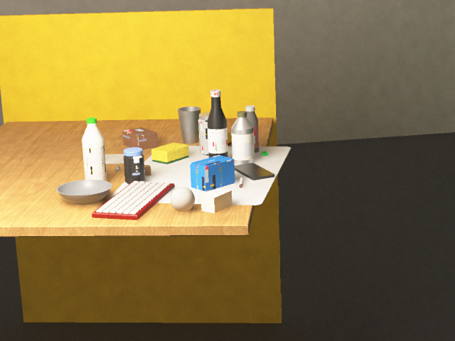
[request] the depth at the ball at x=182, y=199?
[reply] 2.73 m
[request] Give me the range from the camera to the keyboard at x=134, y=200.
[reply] 2.82 m
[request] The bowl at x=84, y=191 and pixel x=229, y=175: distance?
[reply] 0.42 m
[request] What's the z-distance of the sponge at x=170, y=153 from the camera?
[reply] 3.23 m
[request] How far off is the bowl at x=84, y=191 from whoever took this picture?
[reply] 2.94 m
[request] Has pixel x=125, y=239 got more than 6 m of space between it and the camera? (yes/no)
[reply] no
